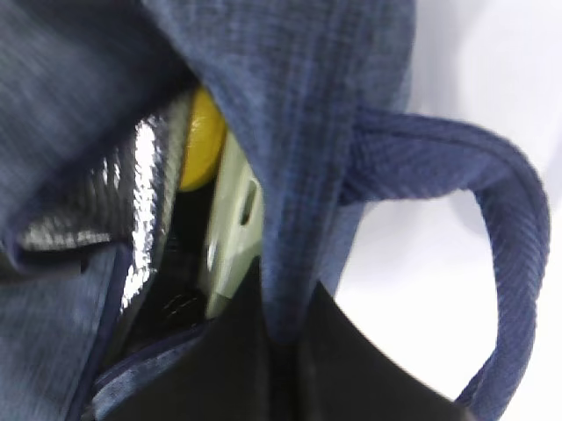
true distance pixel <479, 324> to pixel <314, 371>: 189 mm
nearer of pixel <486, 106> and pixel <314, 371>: pixel <314, 371>
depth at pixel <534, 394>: 214 mm
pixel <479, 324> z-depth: 225 mm
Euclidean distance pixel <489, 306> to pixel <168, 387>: 201 mm
